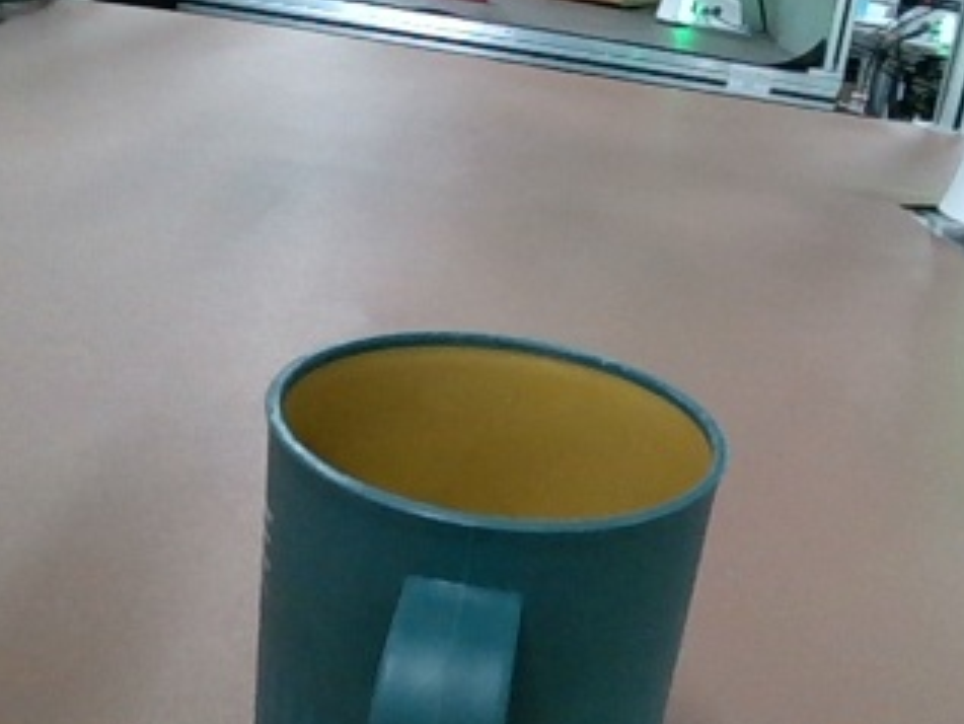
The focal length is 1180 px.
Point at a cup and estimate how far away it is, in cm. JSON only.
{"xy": [515, 609], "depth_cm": 16.9}
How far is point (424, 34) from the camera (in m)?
1.903
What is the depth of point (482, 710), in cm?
15.2
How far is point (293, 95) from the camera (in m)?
1.056
